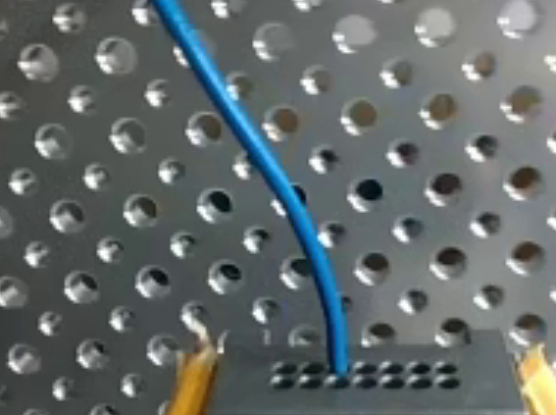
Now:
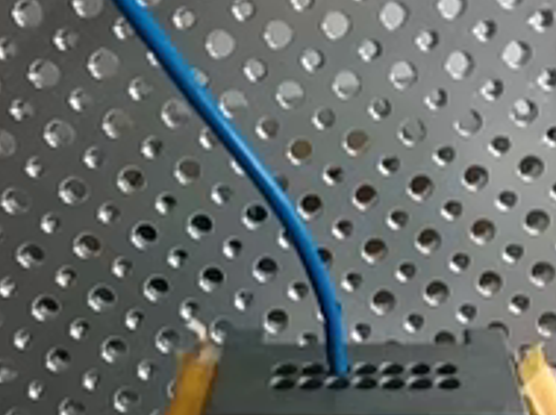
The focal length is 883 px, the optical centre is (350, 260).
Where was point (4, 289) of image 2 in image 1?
[29, 258]
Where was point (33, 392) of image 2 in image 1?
[57, 391]
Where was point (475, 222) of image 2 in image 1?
out of view
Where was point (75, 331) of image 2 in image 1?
[114, 321]
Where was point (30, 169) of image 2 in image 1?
[73, 105]
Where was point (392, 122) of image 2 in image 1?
out of view
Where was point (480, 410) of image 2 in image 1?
moved
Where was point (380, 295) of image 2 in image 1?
[519, 321]
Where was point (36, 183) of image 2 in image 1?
[79, 125]
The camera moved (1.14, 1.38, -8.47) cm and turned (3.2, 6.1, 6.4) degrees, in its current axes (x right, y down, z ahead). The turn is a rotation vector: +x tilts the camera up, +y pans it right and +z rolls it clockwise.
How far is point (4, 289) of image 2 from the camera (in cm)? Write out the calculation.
Match in image 1: (29, 258)
Lens distortion: small
Corrected for the turn = (29, 258) rotated by (-3.2, -6.1, -6.4) degrees = (-78, 351)
Parallax in x = -78 - 4 = -82 px
Pixels from centre = -78 - 350 = -428 px
Depth = (focal length * move right - pixels from centre * move ahead) / parallax = (883 * 1.14 - (-428) * (-8.47)) / (-82) = (1006.62 - 3625.16) / (-82) = -2618.54 / (-82) = 31.9 cm
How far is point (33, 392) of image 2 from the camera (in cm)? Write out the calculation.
Match in image 1: (57, 391)
Lens distortion: small
Corrected for the turn = (57, 391) rotated by (-3.2, -6.1, -6.4) degrees = (-35, 488)
Parallax in y = 488 - 392 = 96 px
Pixels from centre = 488 - 260 = 228 px
Depth = (focal length * move down - pixels from centre * move ahead) / parallax = (883 * 1.38 - 228 * (-8.47)) / 96 = (1218.54 - (-1931.16)) / 96 = 3149.7 / 96 = 32.8 cm
